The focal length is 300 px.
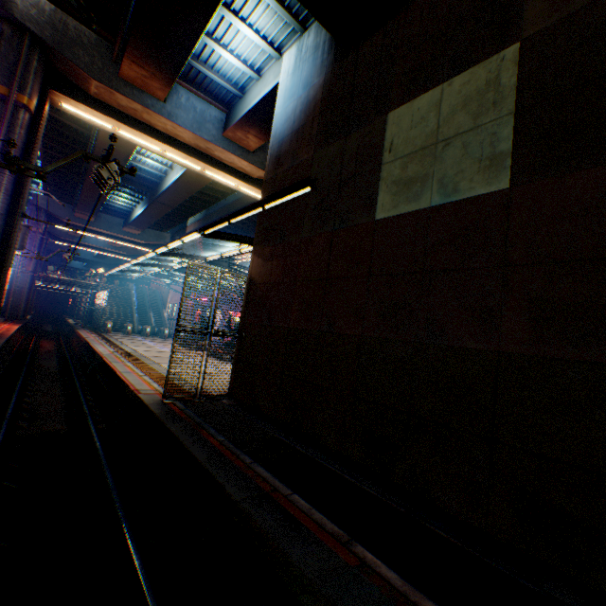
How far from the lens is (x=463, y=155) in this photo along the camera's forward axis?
20.9ft

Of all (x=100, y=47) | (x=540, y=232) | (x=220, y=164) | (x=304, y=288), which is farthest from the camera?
(x=220, y=164)

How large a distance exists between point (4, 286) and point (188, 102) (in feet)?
42.1

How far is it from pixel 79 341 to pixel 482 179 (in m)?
33.6

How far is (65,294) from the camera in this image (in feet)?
236

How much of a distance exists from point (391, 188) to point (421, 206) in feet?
3.69

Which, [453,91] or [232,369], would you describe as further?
[232,369]

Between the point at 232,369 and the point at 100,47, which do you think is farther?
the point at 100,47

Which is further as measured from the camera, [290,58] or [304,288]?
[290,58]

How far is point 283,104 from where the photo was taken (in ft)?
42.0

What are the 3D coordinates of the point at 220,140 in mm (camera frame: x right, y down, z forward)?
(-4892, -9588, 17891)

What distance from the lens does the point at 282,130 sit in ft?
40.9

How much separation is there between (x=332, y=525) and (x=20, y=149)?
59.2 feet

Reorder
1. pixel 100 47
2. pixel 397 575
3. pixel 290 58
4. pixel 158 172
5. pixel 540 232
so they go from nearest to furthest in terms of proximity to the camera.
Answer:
pixel 397 575 → pixel 540 232 → pixel 290 58 → pixel 100 47 → pixel 158 172

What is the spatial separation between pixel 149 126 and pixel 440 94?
1596 cm

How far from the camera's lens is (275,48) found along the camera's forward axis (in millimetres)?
13641

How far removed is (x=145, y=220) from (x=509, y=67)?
38858mm

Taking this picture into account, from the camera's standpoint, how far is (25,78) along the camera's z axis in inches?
505

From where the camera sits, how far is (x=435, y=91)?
23.5 ft

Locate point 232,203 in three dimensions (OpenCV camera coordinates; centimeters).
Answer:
(-802, -1136, 3447)

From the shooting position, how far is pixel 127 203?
118ft

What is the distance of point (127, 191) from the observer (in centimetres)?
3288

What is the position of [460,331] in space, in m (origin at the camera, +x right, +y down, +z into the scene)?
(3.01, 0.55, 5.79)
